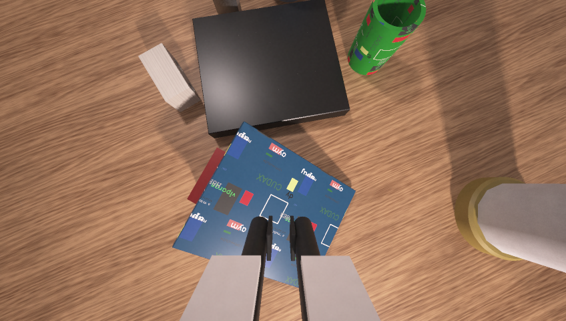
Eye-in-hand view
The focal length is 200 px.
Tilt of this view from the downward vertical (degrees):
7°
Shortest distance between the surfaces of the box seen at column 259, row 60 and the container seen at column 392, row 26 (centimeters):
2.0 cm
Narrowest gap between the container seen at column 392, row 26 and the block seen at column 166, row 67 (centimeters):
19.4 cm
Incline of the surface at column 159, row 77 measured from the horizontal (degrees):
0°
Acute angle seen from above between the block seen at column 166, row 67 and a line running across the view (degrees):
57°
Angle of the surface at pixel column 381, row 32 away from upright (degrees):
0°
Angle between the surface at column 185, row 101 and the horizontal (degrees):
90°
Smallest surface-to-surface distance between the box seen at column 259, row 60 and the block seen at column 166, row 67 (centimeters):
1.0 cm
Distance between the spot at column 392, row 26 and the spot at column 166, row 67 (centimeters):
23.3 cm
